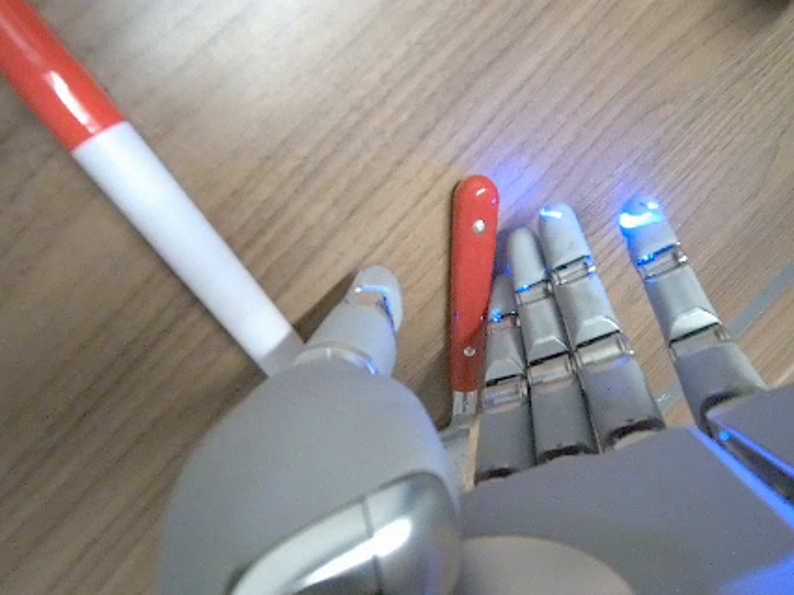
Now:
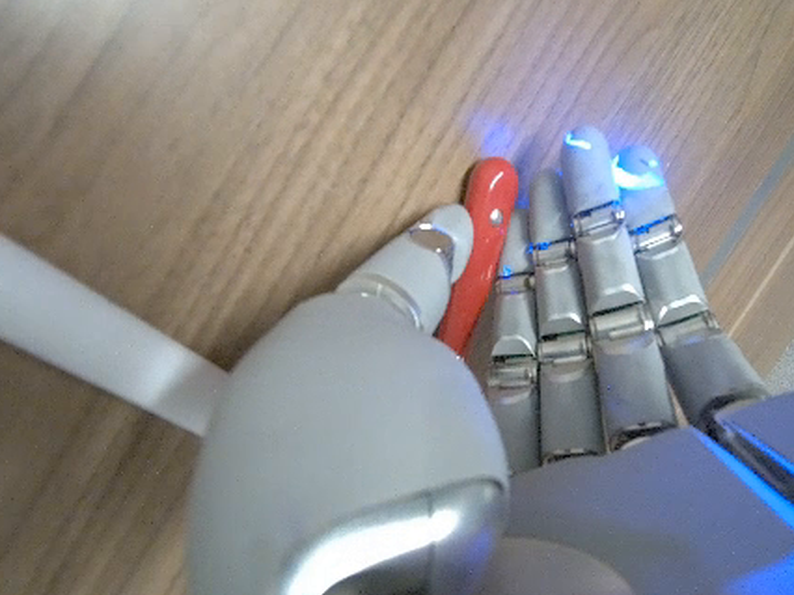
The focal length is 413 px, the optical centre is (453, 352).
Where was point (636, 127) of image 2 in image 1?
[648, 183]
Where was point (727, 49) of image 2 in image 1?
[744, 137]
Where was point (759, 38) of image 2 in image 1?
[778, 135]
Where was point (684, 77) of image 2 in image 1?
[699, 151]
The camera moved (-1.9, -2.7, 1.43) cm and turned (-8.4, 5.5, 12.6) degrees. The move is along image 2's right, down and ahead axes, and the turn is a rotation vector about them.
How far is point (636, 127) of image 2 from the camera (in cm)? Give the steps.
In image 1: (648, 183)
Lens distortion: small, but non-square pixels can throw off triangulation
Depth ≈ 14.0 cm
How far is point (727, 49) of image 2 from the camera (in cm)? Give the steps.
In image 1: (744, 137)
Lens distortion: small, but non-square pixels can throw off triangulation
Depth ≈ 15.0 cm
